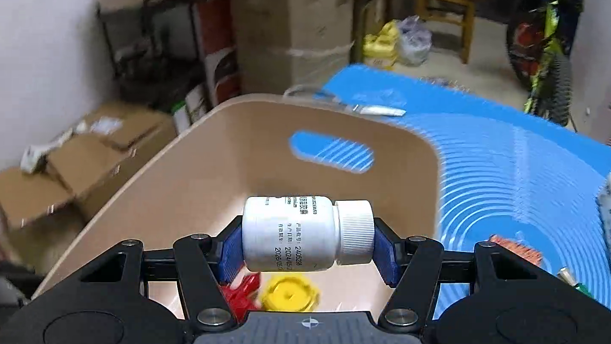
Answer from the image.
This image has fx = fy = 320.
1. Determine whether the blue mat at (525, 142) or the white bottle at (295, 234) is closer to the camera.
the white bottle
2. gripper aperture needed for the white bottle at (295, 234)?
30 mm
